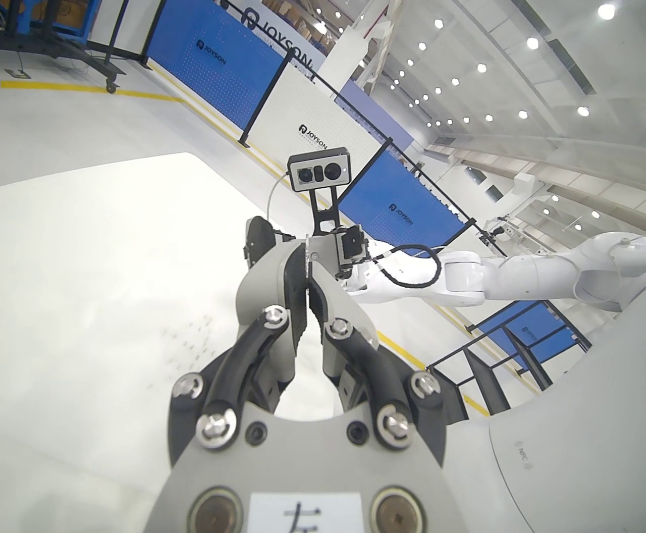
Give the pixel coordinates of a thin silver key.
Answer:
(308, 255)

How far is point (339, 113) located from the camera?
2.825m

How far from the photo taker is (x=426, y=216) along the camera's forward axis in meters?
3.203

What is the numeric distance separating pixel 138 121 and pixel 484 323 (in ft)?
16.703

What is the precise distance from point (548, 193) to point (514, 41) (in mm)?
2979

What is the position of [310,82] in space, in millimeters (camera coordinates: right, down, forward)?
(-49, -2129, 2715)

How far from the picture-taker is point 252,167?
2866mm

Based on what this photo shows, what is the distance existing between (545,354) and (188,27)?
6.555m

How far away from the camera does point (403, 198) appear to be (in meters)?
3.149

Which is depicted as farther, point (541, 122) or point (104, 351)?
point (541, 122)

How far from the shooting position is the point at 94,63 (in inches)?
69.40

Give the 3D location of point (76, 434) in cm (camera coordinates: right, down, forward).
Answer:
(-21.7, 15.3, 19.9)

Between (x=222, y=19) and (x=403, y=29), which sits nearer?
(x=222, y=19)

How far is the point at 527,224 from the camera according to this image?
539.7 centimetres

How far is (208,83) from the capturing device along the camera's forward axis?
9.412 ft

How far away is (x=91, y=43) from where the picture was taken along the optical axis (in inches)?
82.97

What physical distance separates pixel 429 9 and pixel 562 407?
6.330 meters

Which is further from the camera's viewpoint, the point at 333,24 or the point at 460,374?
the point at 333,24
